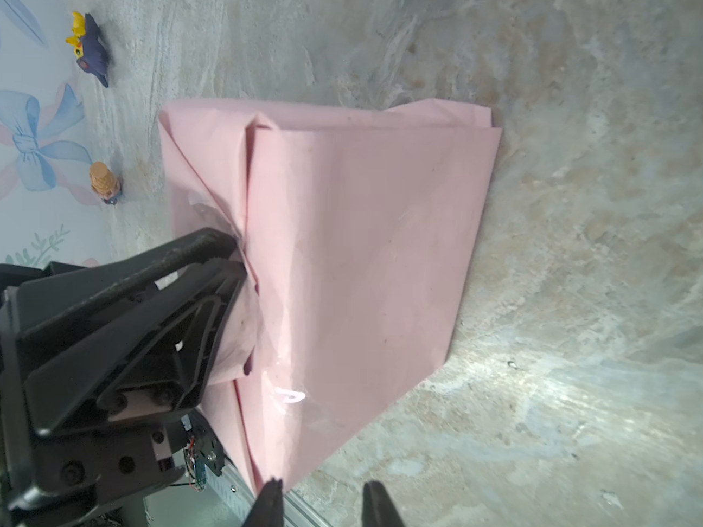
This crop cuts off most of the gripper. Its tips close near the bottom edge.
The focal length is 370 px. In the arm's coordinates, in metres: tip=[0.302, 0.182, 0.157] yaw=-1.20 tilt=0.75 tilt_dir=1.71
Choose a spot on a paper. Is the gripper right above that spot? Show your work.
Paper: at (364, 250)
Where the gripper would land: (513, 330)
Offset right in the image ~ -0.028 m
Offset up in the image ~ 0.052 m
Image right, in the arm's axes = (cos(yaw), sin(yaw)) = (cos(-1.20), sin(-1.20)) = (0.362, -0.932)
Image up, in the arm's axes = (-sin(yaw), cos(yaw)) = (0.932, 0.362)
Move = offset right * image right + offset up * image up = -0.028 * (0.362, -0.932) + 0.052 * (0.932, 0.362) = (0.038, 0.045) m
Goal = tip + move = (0.302, 0.182) + (0.038, 0.045) = (0.340, 0.227) m
Distance to move = sqrt(0.038**2 + 0.045**2) = 0.059 m
Lined up (within 0.02 m)? 0.059 >= 0.02, so no
